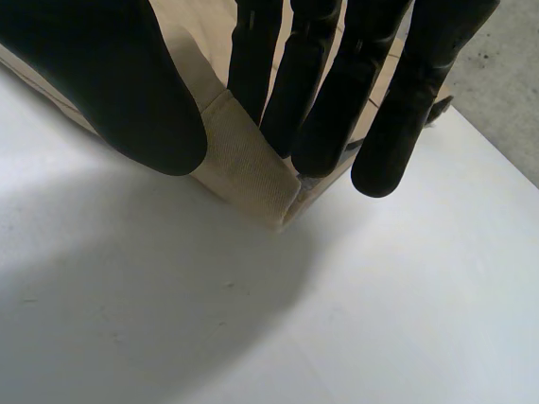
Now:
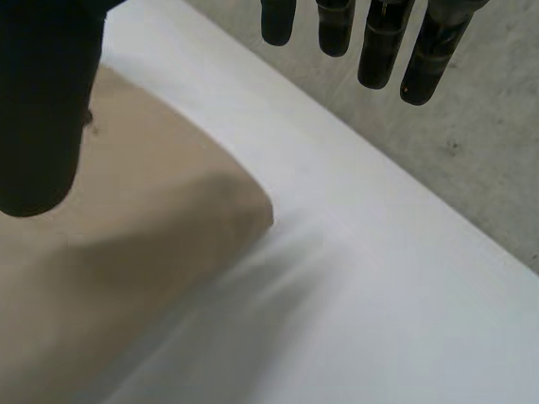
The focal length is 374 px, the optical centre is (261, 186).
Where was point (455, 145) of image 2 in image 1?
[486, 55]
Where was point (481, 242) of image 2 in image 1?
[495, 157]
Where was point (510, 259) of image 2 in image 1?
[522, 178]
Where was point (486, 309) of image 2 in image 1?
[488, 197]
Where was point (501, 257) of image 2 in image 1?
[513, 174]
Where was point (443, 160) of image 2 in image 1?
[470, 72]
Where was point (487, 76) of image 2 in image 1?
out of view
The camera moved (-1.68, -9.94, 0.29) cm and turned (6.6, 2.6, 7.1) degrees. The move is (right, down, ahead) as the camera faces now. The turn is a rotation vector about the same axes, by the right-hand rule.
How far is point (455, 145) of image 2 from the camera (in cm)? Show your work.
Same point in image 1: (486, 55)
Lens distortion: small
With the camera's turn undone = (486, 55) rotated by (-6.6, -2.6, -7.1) degrees = (442, 80)
Parallax in y = 80 - 145 = -65 px
Pixels from centre = 80 - 186 = -106 px
Depth = (focal length × move down - pixels from centre × move ahead) / parallax = (374 × (-9.94) - (-106) × 0.29) / (-65) = (-3717.56 - (-30.74)) / (-65) = -3686.82 / (-65) = 56.7 cm
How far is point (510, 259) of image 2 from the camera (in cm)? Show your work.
Same point in image 1: (522, 178)
Lens distortion: small
With the camera's turn undone = (522, 178) rotated by (-6.6, -2.6, -7.1) degrees = (497, 190)
Parallax in y = 190 - 259 = -69 px
Pixels from centre = 190 - 186 = 4 px
Depth = (focal length × move down - pixels from centre × move ahead) / parallax = (374 × (-9.94) - 4 × 0.29) / (-69) = (-3717.56 - 1.16) / (-69) = -3718.72 / (-69) = 53.9 cm
